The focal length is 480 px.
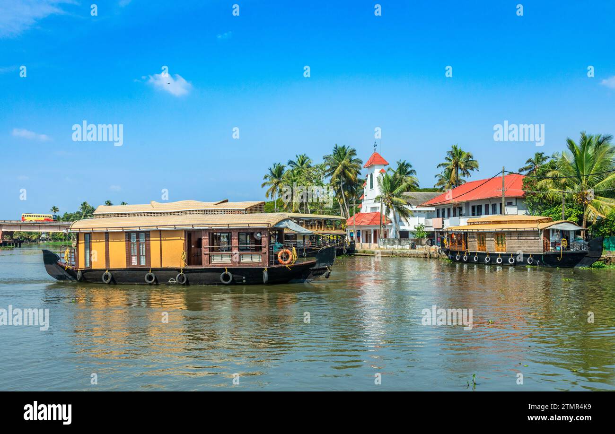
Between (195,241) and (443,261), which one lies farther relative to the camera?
(443,261)

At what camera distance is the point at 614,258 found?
31.0 m

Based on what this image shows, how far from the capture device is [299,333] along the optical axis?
41.1ft

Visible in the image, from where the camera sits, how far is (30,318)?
15.1 meters

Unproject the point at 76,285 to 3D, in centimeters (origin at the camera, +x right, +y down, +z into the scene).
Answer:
(-1157, 343, 2403)

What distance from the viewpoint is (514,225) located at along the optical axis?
32875 mm

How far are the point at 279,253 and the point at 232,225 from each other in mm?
2490

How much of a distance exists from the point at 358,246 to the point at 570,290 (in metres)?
33.3

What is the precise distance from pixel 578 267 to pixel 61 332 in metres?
29.8

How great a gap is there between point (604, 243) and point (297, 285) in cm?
2373

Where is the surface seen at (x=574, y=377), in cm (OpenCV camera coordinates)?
(487, 293, 873)

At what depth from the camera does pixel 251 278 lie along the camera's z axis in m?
21.9

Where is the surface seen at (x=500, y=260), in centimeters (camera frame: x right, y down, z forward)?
(1339, 301, 3328)

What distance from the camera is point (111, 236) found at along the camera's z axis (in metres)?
23.5

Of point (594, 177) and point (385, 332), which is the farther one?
point (594, 177)

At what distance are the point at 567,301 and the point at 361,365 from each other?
1127 cm

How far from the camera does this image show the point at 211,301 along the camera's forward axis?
1811cm

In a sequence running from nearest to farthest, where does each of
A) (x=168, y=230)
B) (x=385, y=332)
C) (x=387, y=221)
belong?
(x=385, y=332)
(x=168, y=230)
(x=387, y=221)

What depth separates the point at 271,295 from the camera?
19.5 meters

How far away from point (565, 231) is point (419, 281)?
14892 mm

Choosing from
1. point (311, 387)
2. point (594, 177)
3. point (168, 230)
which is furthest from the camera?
point (594, 177)

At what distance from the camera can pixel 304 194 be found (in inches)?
2158

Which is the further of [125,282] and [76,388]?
[125,282]
